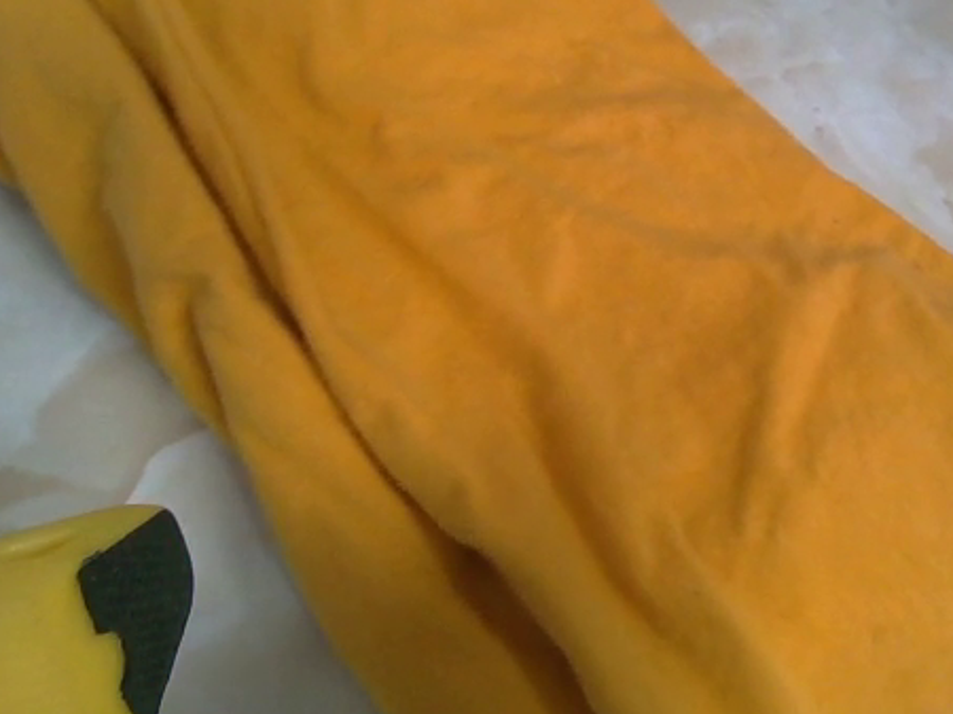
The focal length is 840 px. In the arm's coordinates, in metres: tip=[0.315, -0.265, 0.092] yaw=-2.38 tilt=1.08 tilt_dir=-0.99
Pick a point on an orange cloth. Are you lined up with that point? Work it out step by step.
Orange cloth: pixel (568, 270)
Where the gripper would land if it went straight down: (477, 651)
Gap right in the picture ≈ 0.013 m
Gap up in the picture ≈ 0.080 m
Picture right, in the arm's axes = (cos(yaw), sin(yaw)) = (cos(-2.38), sin(-2.38)) = (-0.724, -0.690)
Picture up, in the arm's axes = (-sin(yaw), cos(yaw)) = (0.690, -0.724)
Move = gap right * picture right + gap up * picture up = 0.013 * (-0.724, -0.690) + 0.080 * (0.690, -0.724) = (0.046, -0.067) m
Target = tip + move = (0.315, -0.265) + (0.046, -0.067) = (0.361, -0.332) m
Distance to move = sqrt(0.046^2 + (-0.067)^2) = 0.081 m
Lined up (within 0.02 m)? 0.081 >= 0.02, so no
